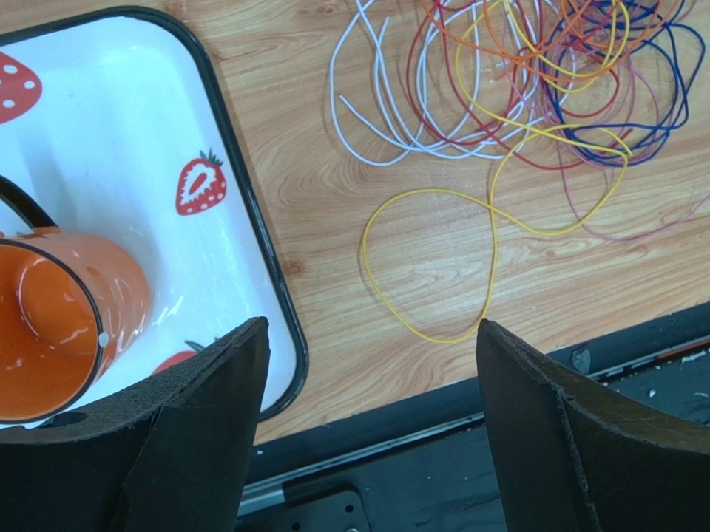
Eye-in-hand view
Q1. What's the distance to the strawberry-print tray at pixel (117, 111) from the camera position? Reply in plain English.
A1. The strawberry-print tray at pixel (117, 111) sits 29.9 cm from the camera.

Q2. Give the depth of the orange mug at pixel (6, 333) relative to the camera. Reply in plain English.
A2. Seen from the camera, the orange mug at pixel (6, 333) lies at a depth of 28.3 cm.

Q3. What's the distance from my viewpoint to the spot at pixel (307, 485)? Reply in plain English.
A3. The camera is separated from the spot at pixel (307, 485) by 35.1 cm.

Q4. What's the distance to the spot at pixel (230, 258) from the camera position? Reply in plain English.
A4. The spot at pixel (230, 258) sits 31.9 cm from the camera.

Q5. Where along the depth axis is the spot at pixel (708, 291), counting from the camera? Reply in plain English.
A5. From where the picture was taken, the spot at pixel (708, 291) is about 36.5 cm away.

Q6. From where this photo was taken, how far away is the spot at pixel (209, 134)? Reply in plain English.
A6. Seen from the camera, the spot at pixel (209, 134) lies at a depth of 30.5 cm.

Q7. Let me know the depth of the spot at pixel (381, 183). Reply in plain English.
A7. The spot at pixel (381, 183) has a depth from the camera of 32.6 cm.

Q8. What's the camera depth reading for the spot at pixel (228, 148)? Reply in plain English.
A8. From the viewpoint of this photo, the spot at pixel (228, 148) is 30.0 cm away.

